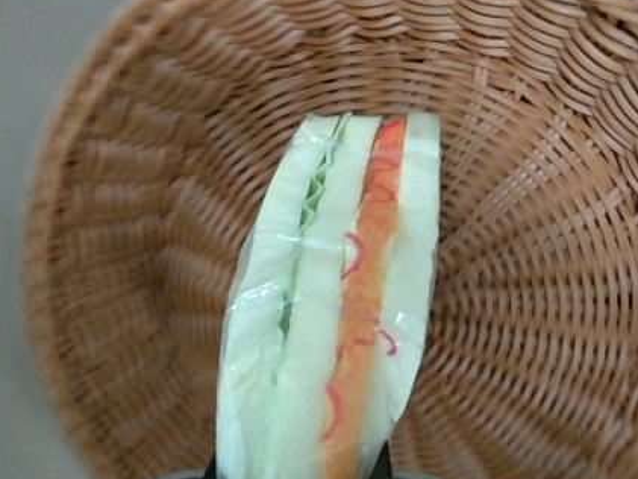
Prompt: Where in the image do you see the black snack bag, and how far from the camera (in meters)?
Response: I'd need a view that shows the black snack bag, and this one doesn't.

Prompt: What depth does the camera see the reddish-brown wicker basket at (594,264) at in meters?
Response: 0.230 metres

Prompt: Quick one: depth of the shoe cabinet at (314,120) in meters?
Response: I can't spot any shoe cabinet.

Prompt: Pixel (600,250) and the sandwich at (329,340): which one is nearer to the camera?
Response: The sandwich at (329,340)

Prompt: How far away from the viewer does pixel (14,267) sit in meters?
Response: 0.324 metres

